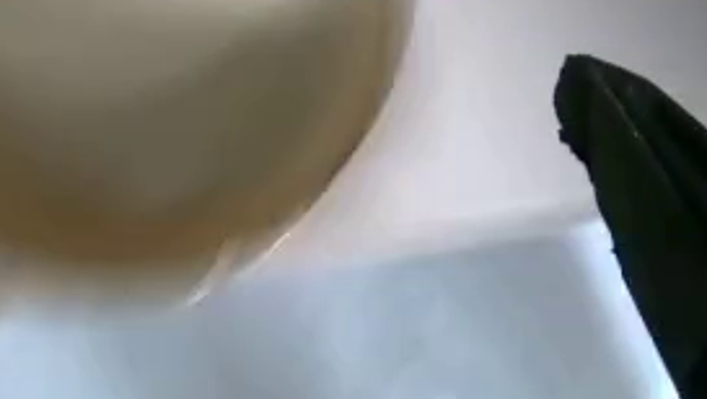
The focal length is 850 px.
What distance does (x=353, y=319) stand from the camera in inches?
24.91

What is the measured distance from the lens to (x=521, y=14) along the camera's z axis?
266 mm

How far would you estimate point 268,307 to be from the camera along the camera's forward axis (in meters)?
0.63

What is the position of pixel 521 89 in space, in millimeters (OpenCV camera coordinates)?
(49, -33, 265)

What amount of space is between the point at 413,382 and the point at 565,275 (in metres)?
0.13

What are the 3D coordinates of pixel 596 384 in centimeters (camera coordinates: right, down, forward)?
(15.7, 12.1, 62.6)

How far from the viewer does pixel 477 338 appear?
631 millimetres

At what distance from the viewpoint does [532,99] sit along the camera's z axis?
10.43 inches

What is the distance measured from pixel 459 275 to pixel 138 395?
25.1 centimetres

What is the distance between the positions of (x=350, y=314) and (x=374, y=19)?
15.38 inches

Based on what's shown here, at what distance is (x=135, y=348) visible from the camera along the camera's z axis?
0.63 metres

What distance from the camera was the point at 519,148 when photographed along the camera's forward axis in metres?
0.26

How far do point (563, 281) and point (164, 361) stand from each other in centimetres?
28.8

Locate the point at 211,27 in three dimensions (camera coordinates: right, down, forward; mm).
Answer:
(-45, -54, 262)

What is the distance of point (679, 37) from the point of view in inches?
10.32

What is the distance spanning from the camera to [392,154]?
0.866ft
